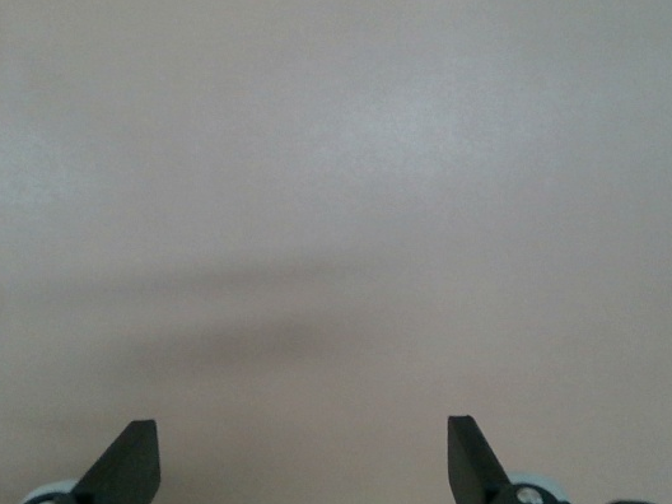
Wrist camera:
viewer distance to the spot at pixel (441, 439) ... 26.2 inches
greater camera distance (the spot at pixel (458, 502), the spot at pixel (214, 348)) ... the spot at pixel (214, 348)
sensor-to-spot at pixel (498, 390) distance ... 25.8 inches
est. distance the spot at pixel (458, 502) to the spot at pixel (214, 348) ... 21.3 inches
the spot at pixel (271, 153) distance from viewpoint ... 24.1 inches
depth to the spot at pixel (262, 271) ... 24.9 inches
